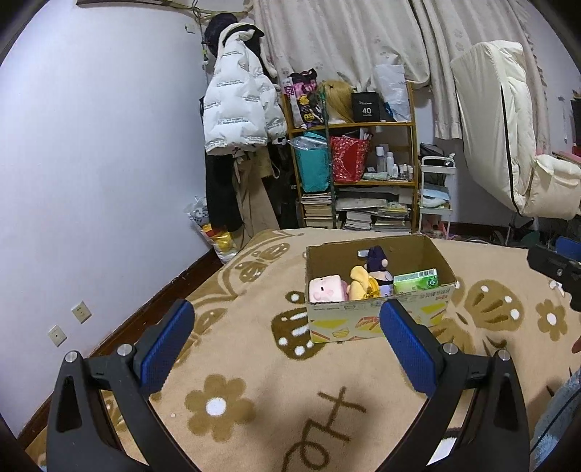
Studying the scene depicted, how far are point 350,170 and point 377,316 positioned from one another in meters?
0.988

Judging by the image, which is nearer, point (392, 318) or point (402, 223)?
point (392, 318)

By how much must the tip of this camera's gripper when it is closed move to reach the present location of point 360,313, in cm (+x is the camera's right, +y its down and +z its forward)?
(10.7, 7.6, 17.3)

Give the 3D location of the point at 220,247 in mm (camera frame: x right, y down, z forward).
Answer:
(-410, 65, 1338)

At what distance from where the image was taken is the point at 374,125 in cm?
98.9

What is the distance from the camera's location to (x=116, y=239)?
0.892m

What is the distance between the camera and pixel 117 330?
2.786 ft

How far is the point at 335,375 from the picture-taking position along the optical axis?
29.2cm

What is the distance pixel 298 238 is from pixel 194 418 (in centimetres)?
57.4

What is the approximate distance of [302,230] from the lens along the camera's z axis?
76.4 centimetres

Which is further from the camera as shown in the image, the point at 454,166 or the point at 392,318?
the point at 454,166

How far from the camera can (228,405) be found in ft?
0.849

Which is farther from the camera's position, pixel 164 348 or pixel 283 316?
pixel 283 316

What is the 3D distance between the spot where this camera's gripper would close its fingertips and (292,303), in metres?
0.328

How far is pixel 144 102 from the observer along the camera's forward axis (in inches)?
35.44

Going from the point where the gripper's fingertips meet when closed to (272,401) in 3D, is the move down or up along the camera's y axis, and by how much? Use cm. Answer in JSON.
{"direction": "down", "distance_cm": 20.7}

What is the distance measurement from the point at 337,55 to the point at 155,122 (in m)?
1.142

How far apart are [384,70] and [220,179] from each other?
3.494ft

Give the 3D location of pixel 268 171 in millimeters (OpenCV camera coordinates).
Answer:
(-111, -384, 1280)

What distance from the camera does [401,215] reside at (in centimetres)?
116.7

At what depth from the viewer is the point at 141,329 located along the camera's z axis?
38.58 inches

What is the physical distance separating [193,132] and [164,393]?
1.398 metres

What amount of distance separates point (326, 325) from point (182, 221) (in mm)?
1177

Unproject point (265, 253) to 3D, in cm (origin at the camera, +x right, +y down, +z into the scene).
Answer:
(-6.4, 4.9, 66.2)

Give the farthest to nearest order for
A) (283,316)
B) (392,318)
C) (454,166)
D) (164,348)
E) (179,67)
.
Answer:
(179,67), (454,166), (283,316), (392,318), (164,348)

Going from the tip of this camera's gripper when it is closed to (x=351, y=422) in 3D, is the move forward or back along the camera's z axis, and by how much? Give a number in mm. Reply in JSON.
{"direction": "forward", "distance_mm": 85}

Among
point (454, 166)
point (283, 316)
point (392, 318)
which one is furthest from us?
point (454, 166)
